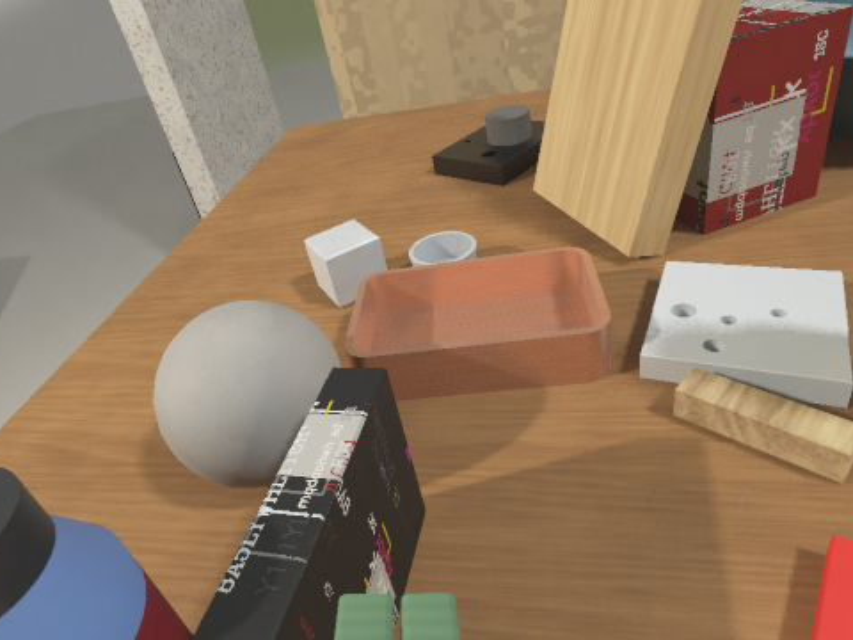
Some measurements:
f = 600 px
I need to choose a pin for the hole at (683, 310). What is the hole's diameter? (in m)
0.01 m

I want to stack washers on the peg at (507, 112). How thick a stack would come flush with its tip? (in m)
0.02 m

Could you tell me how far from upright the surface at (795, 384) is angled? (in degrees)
1°

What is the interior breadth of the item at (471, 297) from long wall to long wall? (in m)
0.06 m

